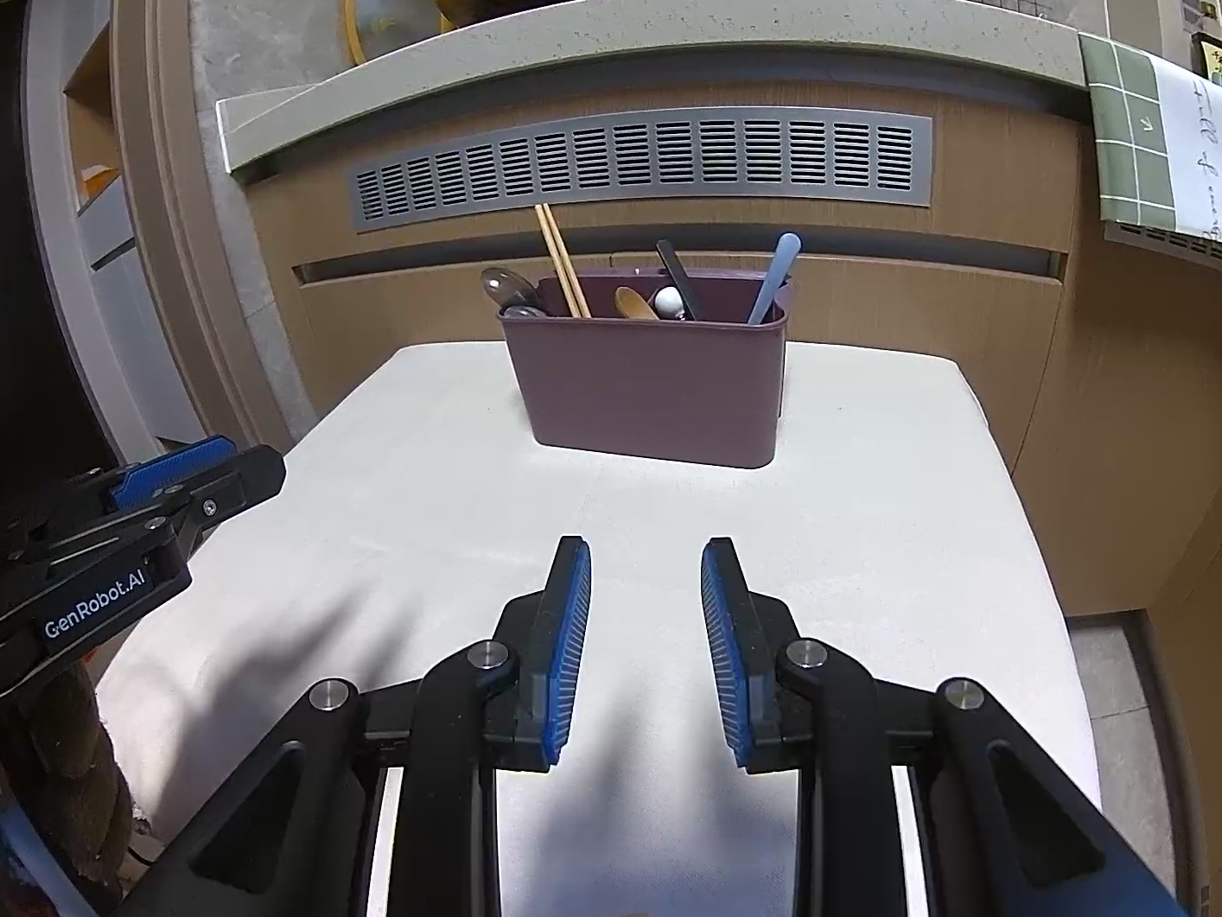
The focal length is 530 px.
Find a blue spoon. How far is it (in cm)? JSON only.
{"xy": [788, 245], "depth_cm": 33.1}
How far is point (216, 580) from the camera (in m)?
0.282
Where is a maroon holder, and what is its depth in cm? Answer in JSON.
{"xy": [606, 381], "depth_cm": 34.1}
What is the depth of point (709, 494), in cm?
33.3
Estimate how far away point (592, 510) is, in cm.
33.1
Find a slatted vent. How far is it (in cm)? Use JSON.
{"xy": [692, 151], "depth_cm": 41.1}
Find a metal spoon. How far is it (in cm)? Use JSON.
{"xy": [500, 283], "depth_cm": 35.2}
